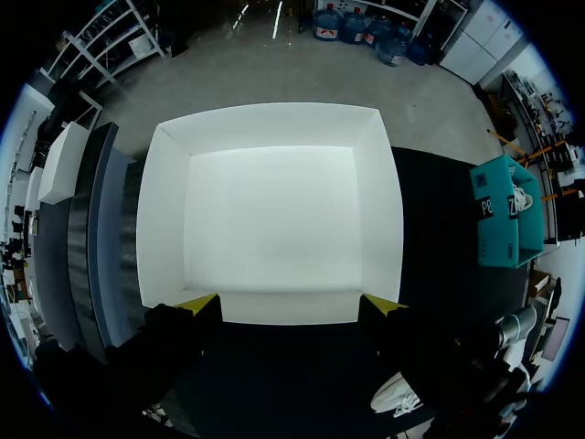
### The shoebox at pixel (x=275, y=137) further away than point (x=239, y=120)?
yep

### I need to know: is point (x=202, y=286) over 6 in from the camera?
yep

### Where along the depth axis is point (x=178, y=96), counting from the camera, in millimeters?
1294 mm

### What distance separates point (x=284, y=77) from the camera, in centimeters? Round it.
128 cm

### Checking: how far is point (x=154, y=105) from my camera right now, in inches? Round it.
51 in

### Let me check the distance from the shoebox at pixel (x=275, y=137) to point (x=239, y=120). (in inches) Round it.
3 in

